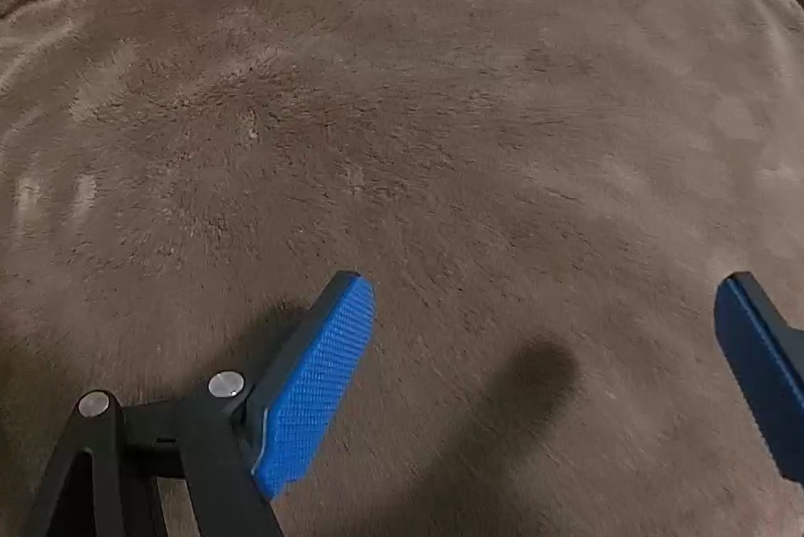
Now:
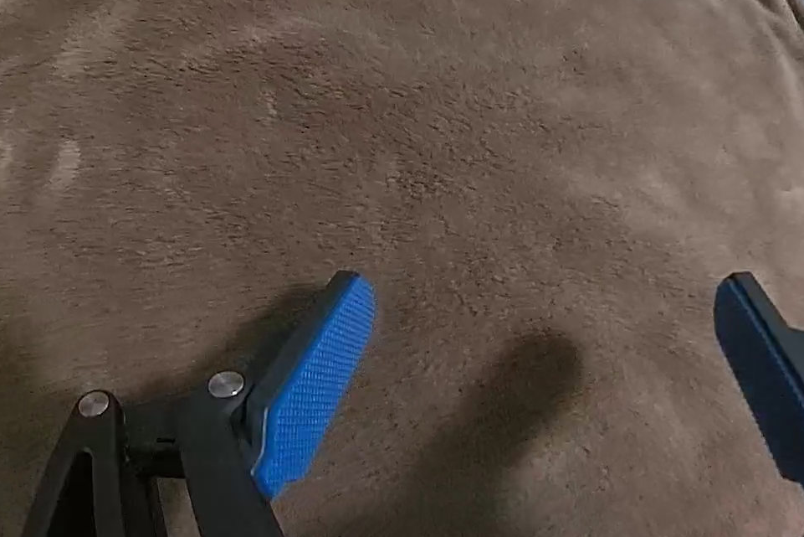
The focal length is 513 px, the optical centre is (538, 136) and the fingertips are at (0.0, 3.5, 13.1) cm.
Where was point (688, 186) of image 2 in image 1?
[657, 173]
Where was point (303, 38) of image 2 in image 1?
[277, 67]
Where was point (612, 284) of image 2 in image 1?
[571, 275]
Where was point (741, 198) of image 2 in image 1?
[718, 181]
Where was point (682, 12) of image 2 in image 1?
out of view
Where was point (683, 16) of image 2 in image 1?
[659, 0]
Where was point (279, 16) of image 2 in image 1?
[257, 49]
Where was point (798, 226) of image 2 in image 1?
[784, 206]
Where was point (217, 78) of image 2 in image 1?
[204, 111]
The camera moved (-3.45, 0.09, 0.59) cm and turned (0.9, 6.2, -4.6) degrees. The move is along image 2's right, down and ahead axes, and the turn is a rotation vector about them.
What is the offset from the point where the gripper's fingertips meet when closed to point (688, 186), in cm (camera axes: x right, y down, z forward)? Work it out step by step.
In image 1: (657, 173)
Lens distortion: small
Corrected for the turn = (657, 173) rotated by (-0.9, -6.2, 4.6) degrees = (596, 187)
Disparity in x = 596 - 688 = -92 px
Pixels from centre = 596 - 538 = 58 px
Depth = (focal length * move right - pixels from centre * move ahead) / disparity = (513 * (-3.45) - 58 * 0.59) / (-92) = (-1769.85 - 34.22) / (-92) = -1804.07 / (-92) = 19.6 cm
Right of the camera: about 6.0 cm
Down from the camera: about 2.0 cm
From the fingertips = (right, down, depth) - fingertips = (6.0, 2.0, 19.6) - (0.0, 3.5, 13.1) = (6.0, -1.5, 6.5) cm
Would the fingertips close on that exact spot? no
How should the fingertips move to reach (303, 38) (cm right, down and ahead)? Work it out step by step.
In image 1: (277, 67)
Lens distortion: too large to triangulate
Estimated depth: about 15.6 cm
Right of the camera: about -7.8 cm
Down from the camera: about -3.3 cm
From the fingertips = (right, down, depth) - fingertips = (-7.8, -3.3, 15.6) - (0.0, 3.5, 13.1) = (-7.8, -6.8, 2.5) cm
Would the fingertips close on that exact spot? no
